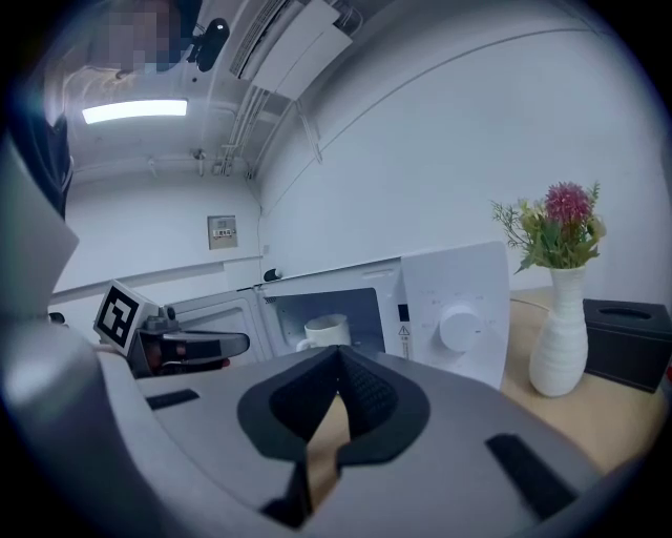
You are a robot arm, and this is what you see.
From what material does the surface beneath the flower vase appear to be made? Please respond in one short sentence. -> The surface appears to be made of light-coloured wood.
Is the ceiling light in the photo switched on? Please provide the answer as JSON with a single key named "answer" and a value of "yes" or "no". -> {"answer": "yes"}
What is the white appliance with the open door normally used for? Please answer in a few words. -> Heating food and drinks
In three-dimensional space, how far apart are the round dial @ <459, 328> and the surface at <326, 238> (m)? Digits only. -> 1.429
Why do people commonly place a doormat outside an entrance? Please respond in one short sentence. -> A doormat allows people to wipe dirt and moisture from their shoes before entering.
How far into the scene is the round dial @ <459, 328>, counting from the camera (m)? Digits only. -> 0.109
